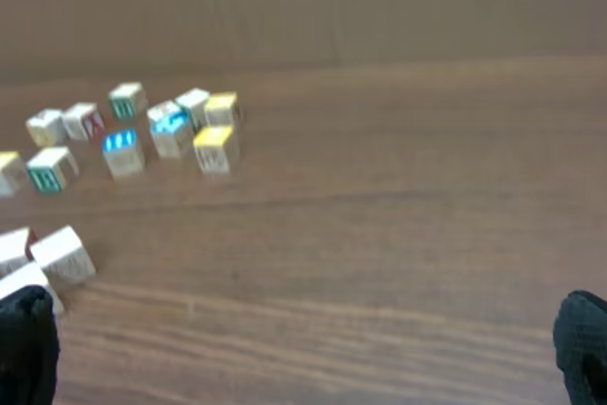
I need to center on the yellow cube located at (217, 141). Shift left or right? left
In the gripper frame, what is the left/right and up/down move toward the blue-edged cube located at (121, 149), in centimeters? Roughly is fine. 19 centimetres left, then 14 centimetres down
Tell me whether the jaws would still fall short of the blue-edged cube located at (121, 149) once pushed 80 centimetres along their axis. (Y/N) N
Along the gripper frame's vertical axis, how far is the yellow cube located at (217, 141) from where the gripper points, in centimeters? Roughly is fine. 13 centimetres down
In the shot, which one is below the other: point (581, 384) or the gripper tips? point (581, 384)
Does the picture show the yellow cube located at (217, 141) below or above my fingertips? above
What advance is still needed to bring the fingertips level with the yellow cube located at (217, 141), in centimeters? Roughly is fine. 33 centimetres
